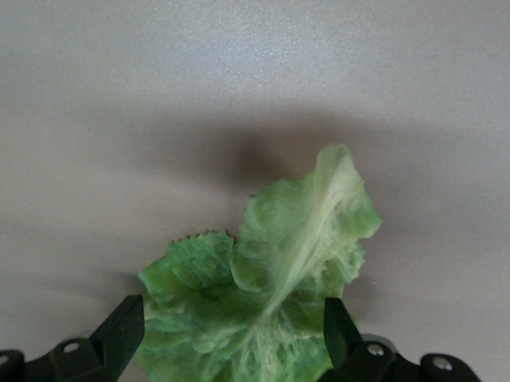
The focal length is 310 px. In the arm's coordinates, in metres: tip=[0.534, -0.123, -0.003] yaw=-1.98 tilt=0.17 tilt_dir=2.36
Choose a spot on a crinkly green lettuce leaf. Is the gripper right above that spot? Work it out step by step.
Crinkly green lettuce leaf: at (234, 306)
Where the gripper would land: (236, 304)
Error right in the image: about 0.002 m
Error up in the image: about 0.012 m
Image right, in the arm's axes = (cos(yaw), sin(yaw)) = (cos(-1.98), sin(-1.98)) = (-0.398, -0.917)
Image up, in the arm's axes = (-sin(yaw), cos(yaw)) = (0.917, -0.398)
Move = error right * image right + error up * image up = 0.002 * (-0.398, -0.917) + 0.012 * (0.917, -0.398) = (0.010, -0.007) m
Goal = tip + move = (0.534, -0.123) + (0.010, -0.007) = (0.544, -0.130) m
Distance to move = sqrt(0.010^2 + (-0.007)^2) = 0.012 m
Lined up (within 0.02 m)? 0.012 < 0.02, so yes
